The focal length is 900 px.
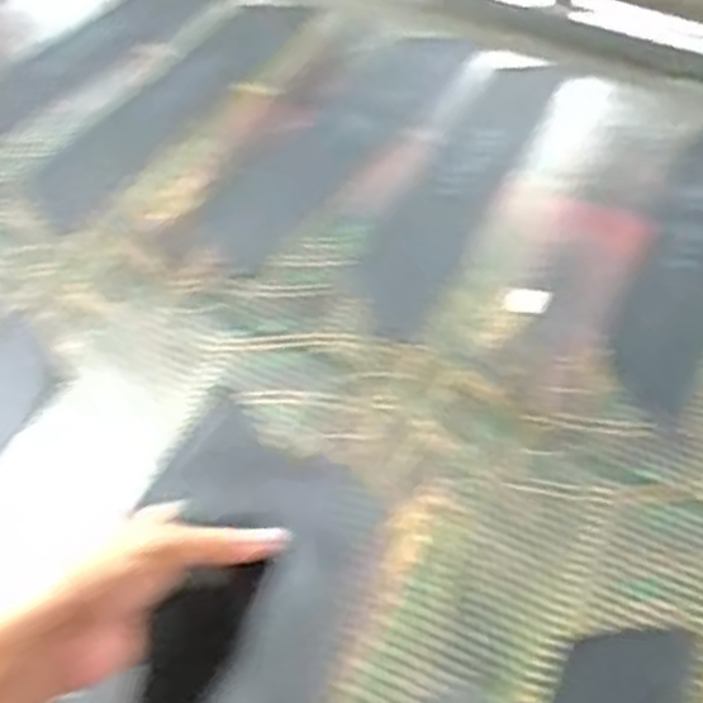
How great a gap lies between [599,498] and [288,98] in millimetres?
642

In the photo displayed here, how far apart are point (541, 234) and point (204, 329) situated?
1.242 feet

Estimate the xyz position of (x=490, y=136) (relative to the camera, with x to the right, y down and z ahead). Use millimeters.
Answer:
(168, -260, 1077)

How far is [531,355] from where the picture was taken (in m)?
0.878

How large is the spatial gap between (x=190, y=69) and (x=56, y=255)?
0.332 meters

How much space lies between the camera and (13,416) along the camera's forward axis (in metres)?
0.852

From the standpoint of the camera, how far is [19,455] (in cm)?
83.3

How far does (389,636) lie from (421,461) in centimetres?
16.2

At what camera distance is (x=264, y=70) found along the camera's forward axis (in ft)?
3.798

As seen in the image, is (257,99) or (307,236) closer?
(307,236)

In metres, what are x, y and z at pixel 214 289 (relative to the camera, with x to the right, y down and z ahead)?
(-0.140, -0.064, 0.937)

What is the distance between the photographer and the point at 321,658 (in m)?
0.470

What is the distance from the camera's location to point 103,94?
3.644ft

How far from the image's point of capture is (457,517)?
0.777m

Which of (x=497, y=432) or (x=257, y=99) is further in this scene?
(x=257, y=99)

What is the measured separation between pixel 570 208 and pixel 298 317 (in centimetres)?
34.5

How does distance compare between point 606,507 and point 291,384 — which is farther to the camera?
point 291,384

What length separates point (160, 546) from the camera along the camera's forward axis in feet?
1.494

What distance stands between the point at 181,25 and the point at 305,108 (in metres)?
0.226

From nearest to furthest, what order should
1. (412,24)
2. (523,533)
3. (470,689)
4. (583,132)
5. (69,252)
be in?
(470,689) < (523,533) < (69,252) < (583,132) < (412,24)

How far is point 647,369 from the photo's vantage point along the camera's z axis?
87.3 cm

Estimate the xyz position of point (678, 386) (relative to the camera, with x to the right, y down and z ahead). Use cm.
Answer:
(32.0, 3.5, 86.4)

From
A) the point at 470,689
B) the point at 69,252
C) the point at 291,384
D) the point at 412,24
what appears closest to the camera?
the point at 470,689
